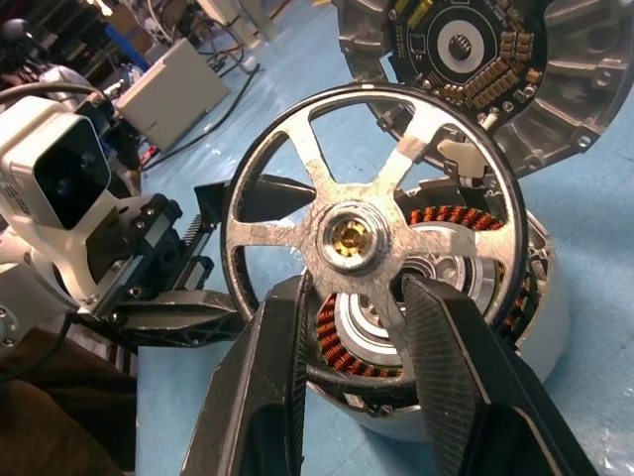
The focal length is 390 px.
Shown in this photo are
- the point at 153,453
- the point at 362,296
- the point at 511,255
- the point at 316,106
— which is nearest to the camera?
the point at 511,255

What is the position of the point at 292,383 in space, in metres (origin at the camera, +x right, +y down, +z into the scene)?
(-0.003, 0.023, 0.063)

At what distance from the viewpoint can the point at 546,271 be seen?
118mm

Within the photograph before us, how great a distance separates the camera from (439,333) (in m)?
0.075

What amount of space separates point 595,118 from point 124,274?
0.186 m

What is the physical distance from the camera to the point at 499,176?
0.307ft

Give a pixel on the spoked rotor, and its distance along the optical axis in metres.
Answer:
[366, 232], 0.094 metres

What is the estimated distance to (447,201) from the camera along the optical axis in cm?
15.8

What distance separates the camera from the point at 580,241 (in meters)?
0.155

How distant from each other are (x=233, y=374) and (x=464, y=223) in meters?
0.109

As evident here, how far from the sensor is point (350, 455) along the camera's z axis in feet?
0.495

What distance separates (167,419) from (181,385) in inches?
0.87

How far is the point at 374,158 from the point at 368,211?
0.189m

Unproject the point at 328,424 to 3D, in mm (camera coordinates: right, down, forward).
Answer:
(7, 78, 163)

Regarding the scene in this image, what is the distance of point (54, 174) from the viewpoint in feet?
0.547

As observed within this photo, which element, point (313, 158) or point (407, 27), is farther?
point (407, 27)

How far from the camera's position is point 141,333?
16.9 cm

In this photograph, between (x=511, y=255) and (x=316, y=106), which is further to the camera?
(x=316, y=106)
